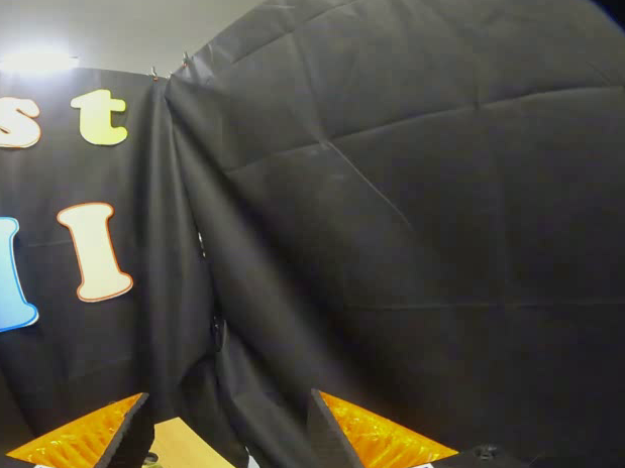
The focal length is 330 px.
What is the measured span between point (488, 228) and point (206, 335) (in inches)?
34.34

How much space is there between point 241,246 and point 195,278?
23.7 cm

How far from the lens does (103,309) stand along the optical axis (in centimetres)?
72.7

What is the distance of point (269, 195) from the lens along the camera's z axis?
2.490 feet

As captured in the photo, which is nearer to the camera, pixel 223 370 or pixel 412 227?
pixel 412 227

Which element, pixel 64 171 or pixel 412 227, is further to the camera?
pixel 64 171

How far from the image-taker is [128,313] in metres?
0.80

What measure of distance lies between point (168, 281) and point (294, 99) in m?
0.71

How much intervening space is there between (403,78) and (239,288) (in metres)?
0.72

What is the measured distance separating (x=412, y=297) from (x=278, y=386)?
54.0cm

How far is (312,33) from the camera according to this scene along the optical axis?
63.1 centimetres

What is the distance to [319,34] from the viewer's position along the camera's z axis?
619 mm

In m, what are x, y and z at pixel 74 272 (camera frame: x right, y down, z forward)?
(-0.628, 0.109, 0.677)

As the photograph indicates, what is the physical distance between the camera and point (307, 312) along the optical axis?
0.76 meters

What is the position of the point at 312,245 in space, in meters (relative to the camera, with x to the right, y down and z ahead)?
(0.001, 0.028, 0.694)

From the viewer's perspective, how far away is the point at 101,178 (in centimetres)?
82.8

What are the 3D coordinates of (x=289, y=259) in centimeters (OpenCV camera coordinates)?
(-5.5, 6.9, 76.2)

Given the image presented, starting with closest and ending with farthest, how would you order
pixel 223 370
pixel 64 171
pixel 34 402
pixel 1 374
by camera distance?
1. pixel 1 374
2. pixel 34 402
3. pixel 64 171
4. pixel 223 370

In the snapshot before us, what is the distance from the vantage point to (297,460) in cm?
77.1

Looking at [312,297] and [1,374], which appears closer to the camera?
[1,374]

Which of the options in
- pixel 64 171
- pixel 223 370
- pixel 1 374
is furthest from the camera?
pixel 223 370

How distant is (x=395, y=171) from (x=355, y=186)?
0.09 meters

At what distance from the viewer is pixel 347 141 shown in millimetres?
616
